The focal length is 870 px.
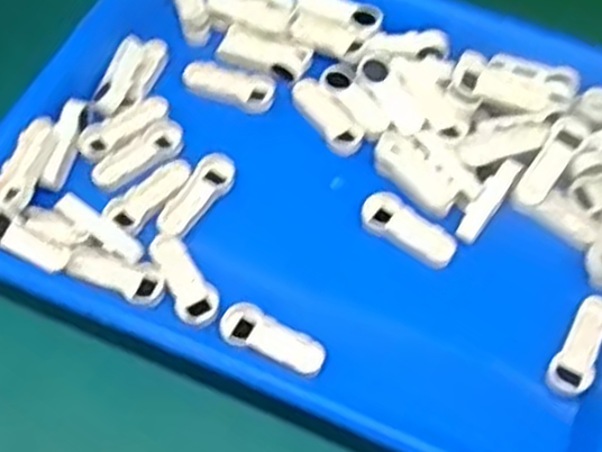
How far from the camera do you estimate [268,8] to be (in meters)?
0.505

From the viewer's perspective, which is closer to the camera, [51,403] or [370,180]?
[51,403]

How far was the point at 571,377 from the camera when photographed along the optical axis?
0.395 meters

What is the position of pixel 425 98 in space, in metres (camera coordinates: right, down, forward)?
(0.066, -0.068, 0.464)

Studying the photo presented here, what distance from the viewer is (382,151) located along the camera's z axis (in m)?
0.456

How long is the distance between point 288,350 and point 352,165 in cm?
11.1

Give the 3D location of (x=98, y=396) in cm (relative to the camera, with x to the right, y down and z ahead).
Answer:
(-9.3, 7.8, 40.3)

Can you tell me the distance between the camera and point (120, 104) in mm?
473

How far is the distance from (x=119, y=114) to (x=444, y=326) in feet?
0.673

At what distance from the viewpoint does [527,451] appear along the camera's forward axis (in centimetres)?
37.4

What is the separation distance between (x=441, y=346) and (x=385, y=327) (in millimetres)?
28

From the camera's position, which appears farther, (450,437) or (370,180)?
(370,180)

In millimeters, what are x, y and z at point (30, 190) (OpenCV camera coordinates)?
(-135, -18, 441)

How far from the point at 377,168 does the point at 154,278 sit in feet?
0.420

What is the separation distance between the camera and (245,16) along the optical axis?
1.661 ft

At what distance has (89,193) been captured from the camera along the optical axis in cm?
44.4

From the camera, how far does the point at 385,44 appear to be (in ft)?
1.600

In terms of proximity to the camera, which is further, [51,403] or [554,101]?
[554,101]

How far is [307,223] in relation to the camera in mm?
443

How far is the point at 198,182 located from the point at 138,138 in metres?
0.042

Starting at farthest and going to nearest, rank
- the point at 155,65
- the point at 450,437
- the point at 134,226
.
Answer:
1. the point at 155,65
2. the point at 134,226
3. the point at 450,437

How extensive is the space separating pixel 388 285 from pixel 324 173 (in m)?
0.071

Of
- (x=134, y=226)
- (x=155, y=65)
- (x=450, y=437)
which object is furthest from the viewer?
(x=155, y=65)
